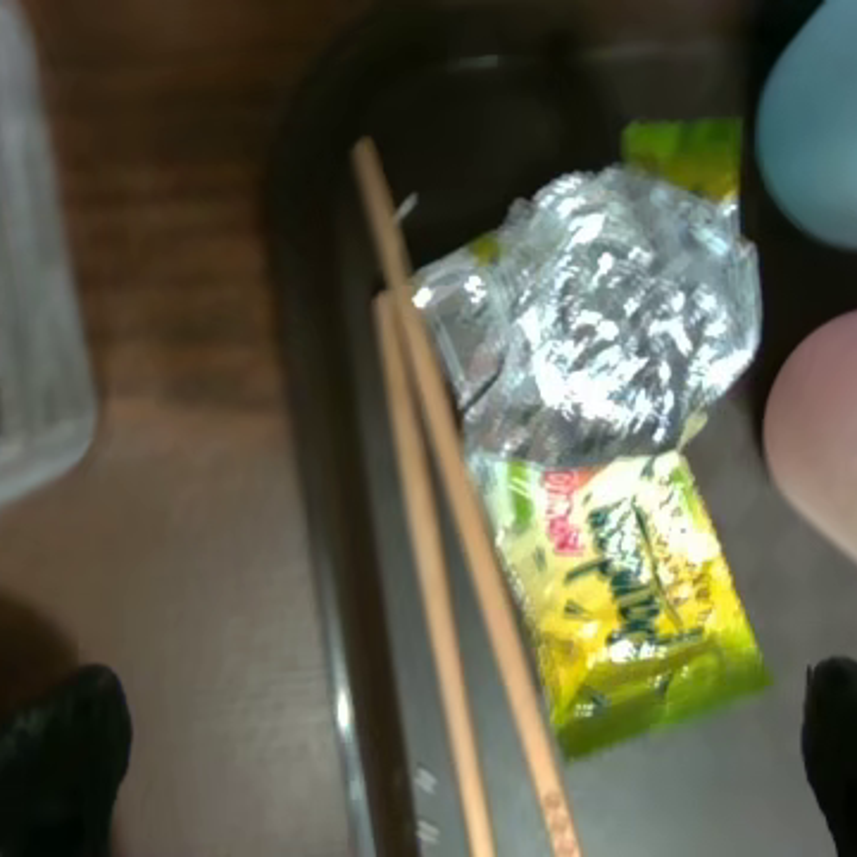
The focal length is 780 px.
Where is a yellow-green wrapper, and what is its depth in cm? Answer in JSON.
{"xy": [646, 655], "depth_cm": 19.2}
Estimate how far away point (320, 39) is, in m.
0.18
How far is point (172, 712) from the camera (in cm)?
19.5
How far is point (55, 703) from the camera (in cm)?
8.1
